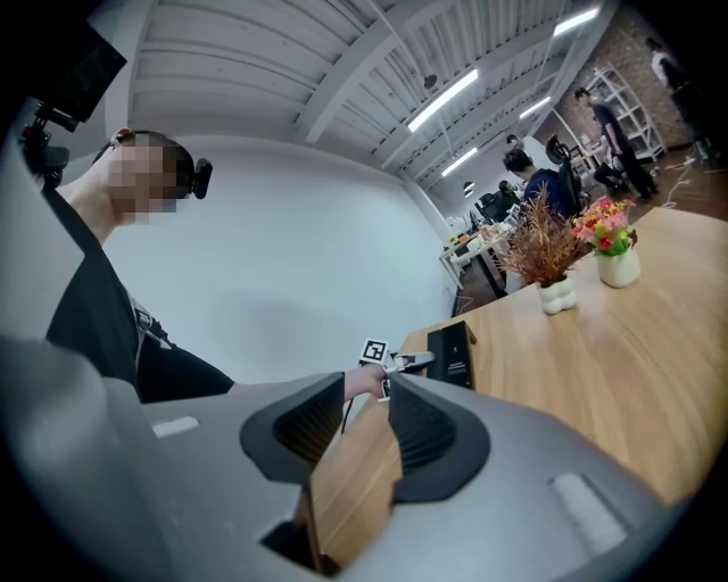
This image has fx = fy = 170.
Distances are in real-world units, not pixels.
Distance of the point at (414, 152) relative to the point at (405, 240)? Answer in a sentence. My estimate is 10 feet.
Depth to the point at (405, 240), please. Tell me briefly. Looks like 7 feet.
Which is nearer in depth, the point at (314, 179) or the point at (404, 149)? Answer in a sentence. It's the point at (314, 179).
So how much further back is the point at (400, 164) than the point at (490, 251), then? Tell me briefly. by 6 feet
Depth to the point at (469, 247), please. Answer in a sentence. I'd estimate 5 feet.
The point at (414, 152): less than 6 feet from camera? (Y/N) N
